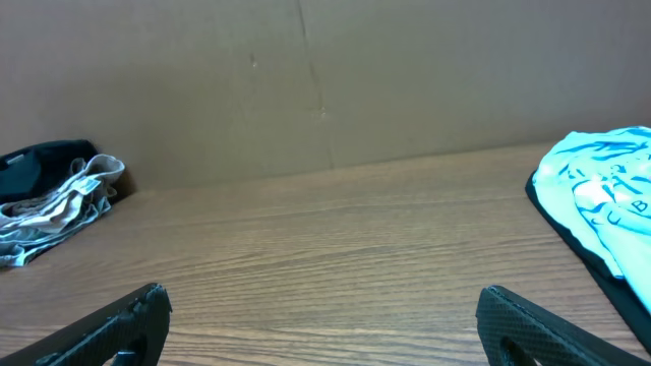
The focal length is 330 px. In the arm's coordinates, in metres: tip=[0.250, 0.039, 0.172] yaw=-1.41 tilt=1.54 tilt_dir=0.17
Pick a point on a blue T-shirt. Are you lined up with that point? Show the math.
Blue T-shirt: pixel (607, 187)
Where the gripper would land, going straight down: below the picture
Offset right in the picture ≈ 0.298 m
Offset up in the picture ≈ 0.268 m
Picture right, in the arm's axes = (cos(yaw), sin(yaw)) = (cos(-1.41), sin(-1.41)) = (0.160, -0.987)
Picture up, in the arm's axes = (-sin(yaw), cos(yaw)) = (0.987, 0.160)
Move = offset right · picture right + offset up · picture up = 0.298 · (0.160, -0.987) + 0.268 · (0.987, 0.160) = (0.312, -0.251) m
Goal = tip + move = (0.250, 0.039) + (0.312, -0.251) = (0.562, -0.212) m
Distance to move = √(0.312² + (-0.251)²) = 0.400 m
Lined up (within 0.02 m)? 0.400 ≥ 0.02, so no
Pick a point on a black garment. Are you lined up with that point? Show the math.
Black garment: pixel (608, 283)
Where the gripper would land, going straight down: below the picture
Offset right in the picture ≈ 0.214 m
Offset up in the picture ≈ 0.148 m
Picture right, in the arm's axes = (cos(yaw), sin(yaw)) = (cos(-1.41), sin(-1.41)) = (0.160, -0.987)
Picture up, in the arm's axes = (-sin(yaw), cos(yaw)) = (0.987, 0.160)
Move = offset right · picture right + offset up · picture up = 0.214 · (0.160, -0.987) + 0.148 · (0.987, 0.160) = (0.180, -0.188) m
Goal = tip + move = (0.250, 0.039) + (0.180, -0.188) = (0.430, -0.149) m
Distance to move = √(0.180² + (-0.188)²) = 0.260 m
Lined up (within 0.02 m)? 0.260 ≥ 0.02, so no
